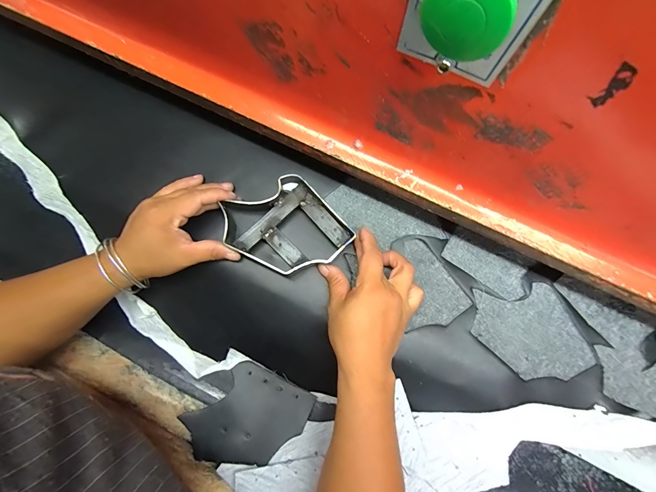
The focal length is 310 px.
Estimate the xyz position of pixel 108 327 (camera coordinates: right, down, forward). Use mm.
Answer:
(-257, 96, 366)

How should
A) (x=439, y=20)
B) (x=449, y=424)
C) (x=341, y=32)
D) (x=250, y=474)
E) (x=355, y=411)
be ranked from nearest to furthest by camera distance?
(x=439, y=20)
(x=341, y=32)
(x=355, y=411)
(x=250, y=474)
(x=449, y=424)

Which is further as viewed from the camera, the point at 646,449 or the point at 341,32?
the point at 646,449

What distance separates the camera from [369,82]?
233 millimetres

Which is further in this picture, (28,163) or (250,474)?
(28,163)

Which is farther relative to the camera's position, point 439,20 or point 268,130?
point 268,130

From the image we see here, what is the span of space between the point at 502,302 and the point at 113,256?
1.392 ft

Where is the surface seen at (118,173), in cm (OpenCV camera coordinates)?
(-26.6, -9.2, 39.5)

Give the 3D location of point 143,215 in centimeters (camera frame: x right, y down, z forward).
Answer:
(-18.4, -3.0, 31.2)

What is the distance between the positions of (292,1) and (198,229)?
24.1cm

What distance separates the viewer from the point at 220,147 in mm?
395

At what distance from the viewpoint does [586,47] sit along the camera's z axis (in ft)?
0.480

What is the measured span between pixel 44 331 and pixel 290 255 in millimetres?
246

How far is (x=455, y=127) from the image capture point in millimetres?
233

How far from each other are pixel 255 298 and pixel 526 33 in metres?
0.326

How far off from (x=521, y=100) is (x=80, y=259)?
408 mm

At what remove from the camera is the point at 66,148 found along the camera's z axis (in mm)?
382

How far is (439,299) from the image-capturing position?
356mm

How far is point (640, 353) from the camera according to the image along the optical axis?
13.44 inches

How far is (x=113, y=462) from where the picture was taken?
21.1 centimetres

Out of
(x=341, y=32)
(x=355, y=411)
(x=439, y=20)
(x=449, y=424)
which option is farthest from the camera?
(x=449, y=424)

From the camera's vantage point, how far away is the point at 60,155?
0.379m

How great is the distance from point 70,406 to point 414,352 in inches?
11.95
